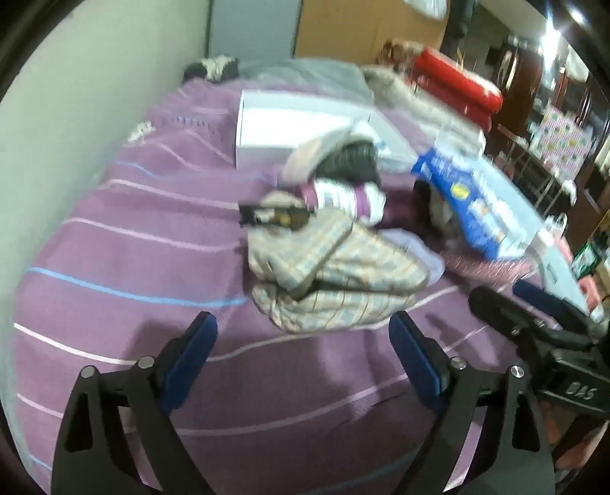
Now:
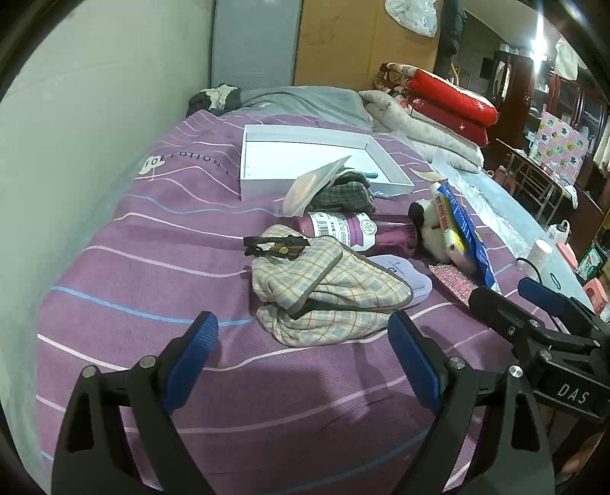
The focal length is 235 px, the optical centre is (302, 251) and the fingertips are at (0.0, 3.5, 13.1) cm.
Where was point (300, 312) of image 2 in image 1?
[304, 294]
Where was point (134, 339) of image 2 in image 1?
[116, 324]
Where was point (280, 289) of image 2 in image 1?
[282, 267]
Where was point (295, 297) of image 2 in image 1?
[300, 277]
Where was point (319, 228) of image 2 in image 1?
[323, 198]
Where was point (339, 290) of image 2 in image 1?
[350, 270]
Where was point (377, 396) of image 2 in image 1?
[390, 392]
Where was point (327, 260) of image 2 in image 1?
[336, 234]
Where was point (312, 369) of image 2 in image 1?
[318, 360]
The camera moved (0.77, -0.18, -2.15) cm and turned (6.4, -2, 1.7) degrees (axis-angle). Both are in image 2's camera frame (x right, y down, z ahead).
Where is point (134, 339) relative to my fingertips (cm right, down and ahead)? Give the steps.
Match in image 1: (116, 324)
Lens distortion: too large to triangulate
Depth ~ 11.6 cm
Right of the camera ~ -11.0 cm
Down from the camera ~ 5.8 cm
Offset = (right, down, depth) - fingertips = (-11.0, 5.8, 11.6) - (0.0, 3.5, 13.1) = (-11.0, 2.3, -1.5) cm
Is that point where the fingertips would close? no
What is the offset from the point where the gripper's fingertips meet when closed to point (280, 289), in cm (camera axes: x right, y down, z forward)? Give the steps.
Match in image 1: (282, 267)
Lens distortion: small
Without the rotation = (282, 267) rotated by (-6.4, 2, -1.7) degrees = (291, 294)
Parallax in x = 291 - 280 = 11 px
Pixels from centre = 291 - 302 = -11 px
Depth = (focal length * move right - pixels from centre * move ahead) / parallax = (235 * 0.77 - (-11) * (-2.15)) / 11 = (180.95 - 23.65) / 11 = 157.3 / 11 = 14.3 cm
Right of the camera = (x - centre x) * depth / focal length = (280 - 302) * 14.3 / 235 = -1.3 cm
Down from the camera = (y - centre y) * depth / focal length = (289 - 251) * 14.3 / 235 = 2.3 cm
Offset = (right, down, depth) - fingertips = (-1.3, 2.3, 14.3) - (0.0, 3.5, 13.1) = (-1.3, -1.2, 1.2) cm
Is that point where the fingertips would close? no
